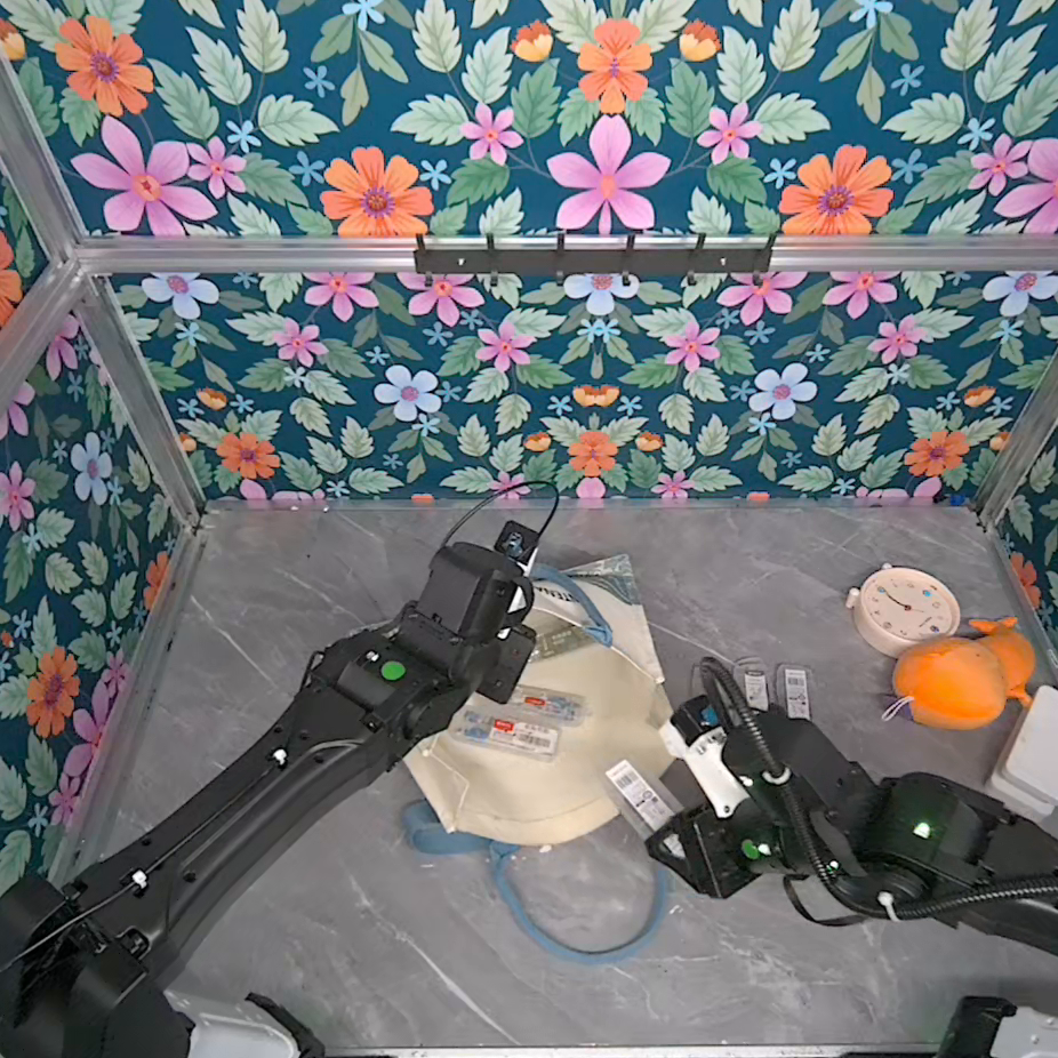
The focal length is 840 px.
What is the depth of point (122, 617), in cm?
111.0
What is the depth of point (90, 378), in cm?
103.2
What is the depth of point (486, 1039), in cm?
79.7
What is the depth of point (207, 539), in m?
1.228
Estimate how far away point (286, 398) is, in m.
1.134
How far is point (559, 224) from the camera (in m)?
0.939
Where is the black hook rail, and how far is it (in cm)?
(558, 263), 93.5 cm
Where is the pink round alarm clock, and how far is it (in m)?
(891, 609), 1.081 m
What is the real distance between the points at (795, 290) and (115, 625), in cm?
95.6
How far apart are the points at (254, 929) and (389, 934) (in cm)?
14.0
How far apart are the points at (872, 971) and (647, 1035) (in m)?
0.235
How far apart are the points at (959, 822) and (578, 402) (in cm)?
76.4
